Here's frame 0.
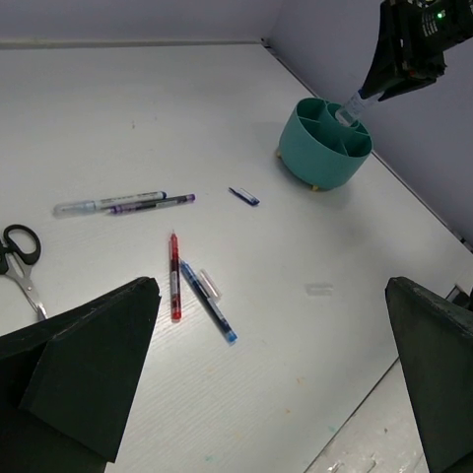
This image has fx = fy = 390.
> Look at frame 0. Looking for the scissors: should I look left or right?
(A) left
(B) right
(A) left
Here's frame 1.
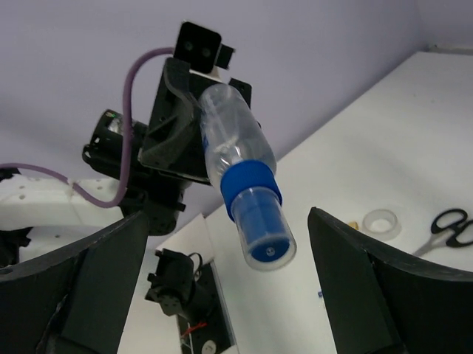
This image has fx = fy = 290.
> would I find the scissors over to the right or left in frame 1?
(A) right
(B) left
(A) right
